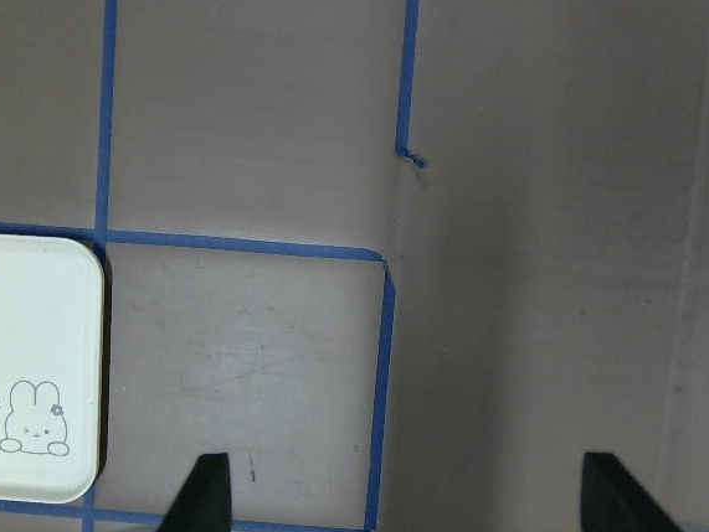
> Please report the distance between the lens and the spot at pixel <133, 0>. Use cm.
46.0 cm.
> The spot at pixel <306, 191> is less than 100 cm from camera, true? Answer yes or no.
yes
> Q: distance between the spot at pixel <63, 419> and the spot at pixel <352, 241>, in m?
Roughly 0.285 m.
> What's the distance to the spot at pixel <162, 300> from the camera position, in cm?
It's 48.0 cm away.
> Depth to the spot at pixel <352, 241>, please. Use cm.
That's 47.1 cm.
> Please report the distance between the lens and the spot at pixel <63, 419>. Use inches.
About 19.3 in from the camera.
